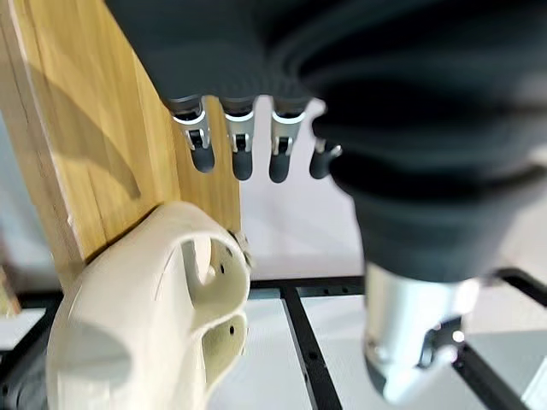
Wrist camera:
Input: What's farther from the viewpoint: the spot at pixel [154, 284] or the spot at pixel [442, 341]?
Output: spot at pixel [154, 284]
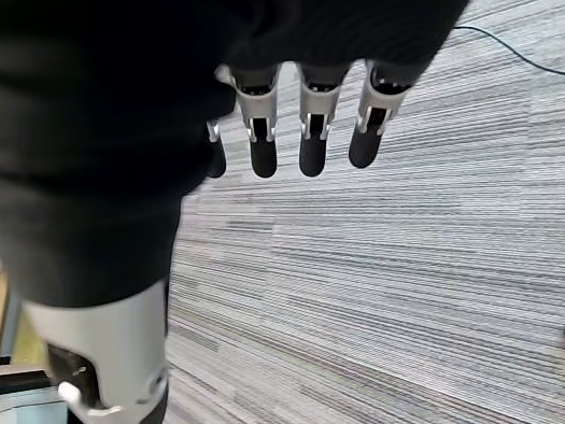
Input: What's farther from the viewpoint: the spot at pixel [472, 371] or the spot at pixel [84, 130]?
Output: spot at pixel [472, 371]
